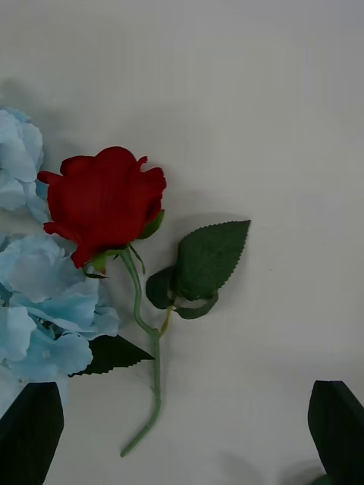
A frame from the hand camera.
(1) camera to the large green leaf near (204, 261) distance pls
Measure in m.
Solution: 0.216m
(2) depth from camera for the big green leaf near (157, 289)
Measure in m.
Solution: 0.239m
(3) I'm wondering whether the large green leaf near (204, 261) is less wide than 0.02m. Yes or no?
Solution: No
